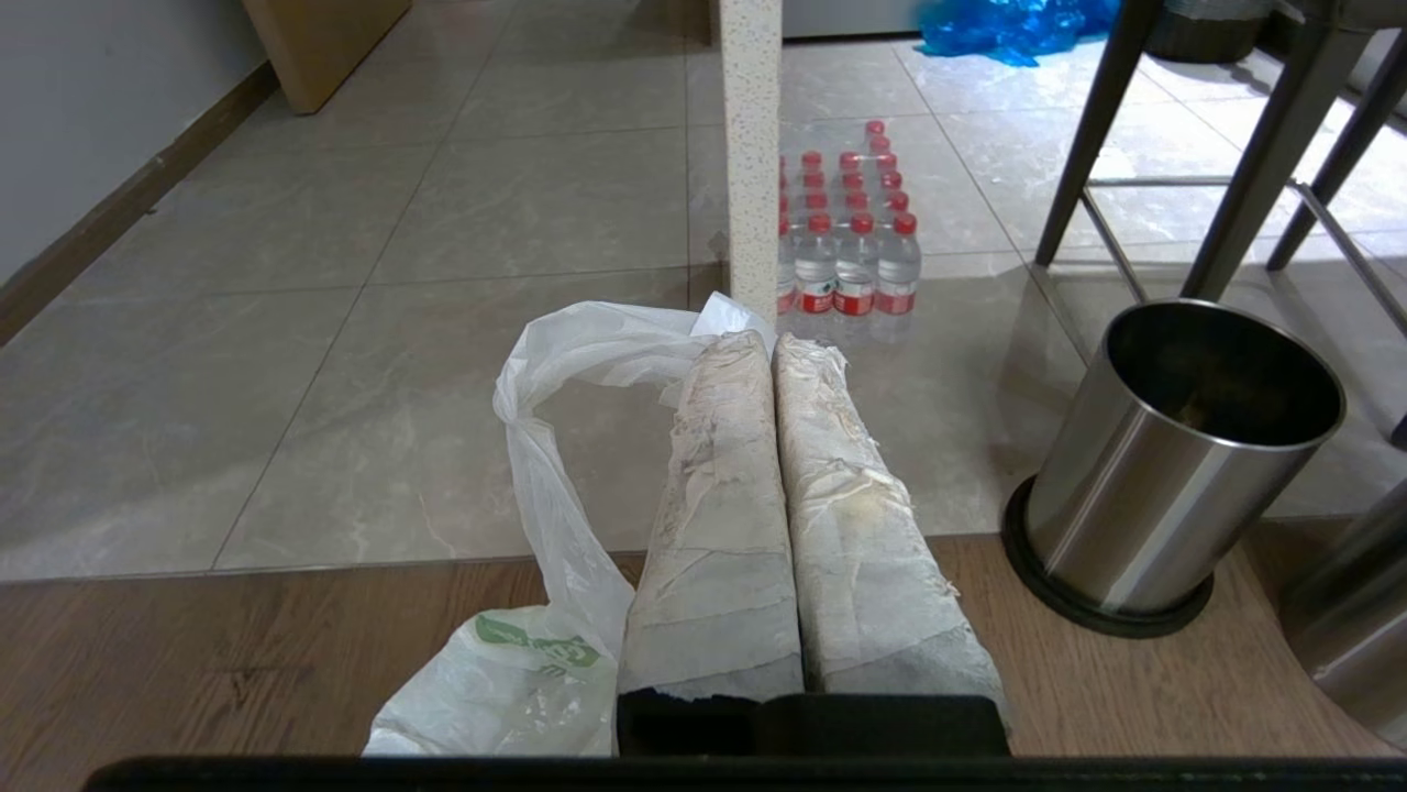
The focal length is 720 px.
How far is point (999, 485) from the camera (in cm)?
92.8
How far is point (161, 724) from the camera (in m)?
0.758
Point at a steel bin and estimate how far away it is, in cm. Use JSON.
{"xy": [1166, 463], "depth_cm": 62.7}
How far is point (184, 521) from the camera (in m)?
0.949
